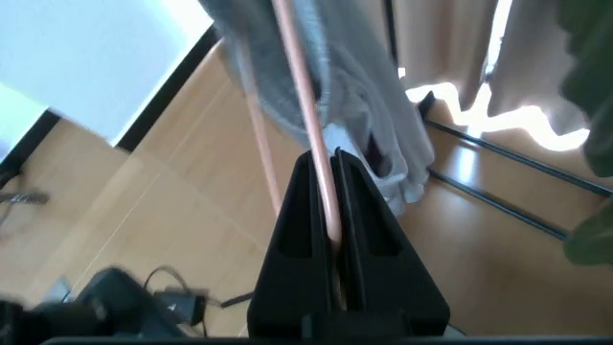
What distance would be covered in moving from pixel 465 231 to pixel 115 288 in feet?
2.716

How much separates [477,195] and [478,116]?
0.256 meters

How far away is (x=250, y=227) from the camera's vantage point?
1.137 meters

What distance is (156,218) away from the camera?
1.336 meters

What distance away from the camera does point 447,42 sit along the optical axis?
2.691 feet

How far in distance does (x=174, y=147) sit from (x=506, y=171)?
1294 millimetres

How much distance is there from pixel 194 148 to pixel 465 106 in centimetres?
107.3

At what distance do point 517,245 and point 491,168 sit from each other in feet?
0.747

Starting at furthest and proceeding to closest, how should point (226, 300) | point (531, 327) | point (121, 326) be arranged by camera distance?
1. point (226, 300)
2. point (531, 327)
3. point (121, 326)

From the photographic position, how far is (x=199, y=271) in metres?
1.163

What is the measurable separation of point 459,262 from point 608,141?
19.19 inches

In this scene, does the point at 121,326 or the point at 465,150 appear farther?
the point at 465,150

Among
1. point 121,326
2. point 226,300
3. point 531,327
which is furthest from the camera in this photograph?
point 226,300

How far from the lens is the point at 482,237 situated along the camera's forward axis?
0.838m

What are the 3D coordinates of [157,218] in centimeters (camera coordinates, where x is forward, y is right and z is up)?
(133.4, -62.6, -19.5)

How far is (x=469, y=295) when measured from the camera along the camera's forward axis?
0.804m

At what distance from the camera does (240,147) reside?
127.3cm

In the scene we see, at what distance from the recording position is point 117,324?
0.382 meters

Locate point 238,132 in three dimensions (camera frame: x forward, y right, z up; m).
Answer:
(1.305, -0.274, 0.171)

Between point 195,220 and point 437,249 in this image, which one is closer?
point 437,249

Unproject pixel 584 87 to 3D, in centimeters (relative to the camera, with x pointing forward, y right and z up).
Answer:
(50.3, 46.1, 14.1)

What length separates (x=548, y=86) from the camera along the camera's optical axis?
77.5 centimetres
